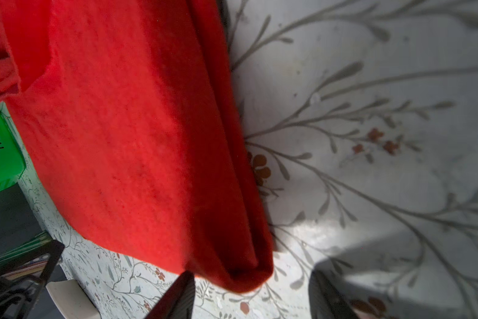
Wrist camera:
How far ahead along the tool axis is the cloth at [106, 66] from the TCP, in cm?
=> 3.8
How far must the arm move sideways so the gripper is aligned with the cloth, in cm? Count right as positive.
=> -6.4
In the picture from the camera on the wrist, what's the up/down difference between the cloth and the gripper's direction line, in cm? Count up as positive.
=> 8.4
